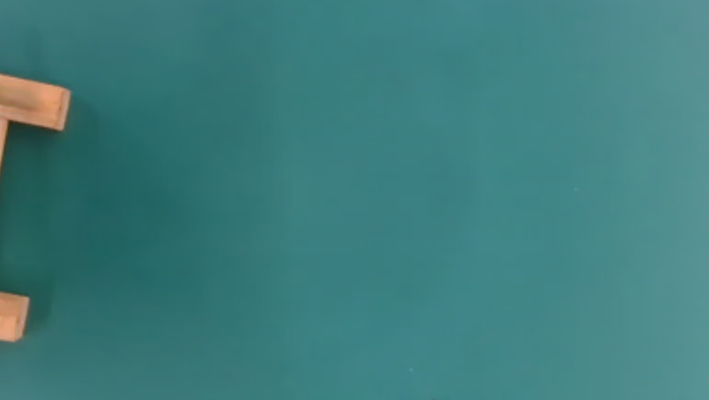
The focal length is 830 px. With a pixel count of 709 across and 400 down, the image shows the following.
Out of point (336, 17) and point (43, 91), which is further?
point (336, 17)

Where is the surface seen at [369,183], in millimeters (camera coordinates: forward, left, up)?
(450, -8, 9)

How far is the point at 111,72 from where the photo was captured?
17.29 inches

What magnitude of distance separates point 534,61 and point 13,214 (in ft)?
0.96

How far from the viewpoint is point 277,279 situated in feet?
1.47

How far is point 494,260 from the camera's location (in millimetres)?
456

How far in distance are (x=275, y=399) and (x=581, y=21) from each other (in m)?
0.26

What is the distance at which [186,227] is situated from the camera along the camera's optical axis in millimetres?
444

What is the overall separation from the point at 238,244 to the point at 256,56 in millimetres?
102

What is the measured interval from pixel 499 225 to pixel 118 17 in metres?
0.23

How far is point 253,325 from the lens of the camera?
0.45m

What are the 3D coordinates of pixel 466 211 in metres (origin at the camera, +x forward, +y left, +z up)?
(0.454, -0.061, -0.006)

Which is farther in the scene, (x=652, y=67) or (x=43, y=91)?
(x=652, y=67)

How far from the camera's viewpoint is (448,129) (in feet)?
1.49

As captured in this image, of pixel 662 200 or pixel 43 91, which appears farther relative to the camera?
pixel 662 200

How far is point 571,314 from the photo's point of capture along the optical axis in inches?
18.10

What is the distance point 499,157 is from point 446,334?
0.10 meters

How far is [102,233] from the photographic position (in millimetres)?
441

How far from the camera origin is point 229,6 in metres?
0.44

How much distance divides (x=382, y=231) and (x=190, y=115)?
0.12m

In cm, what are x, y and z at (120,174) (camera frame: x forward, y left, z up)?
(44.1, 12.5, 1.4)
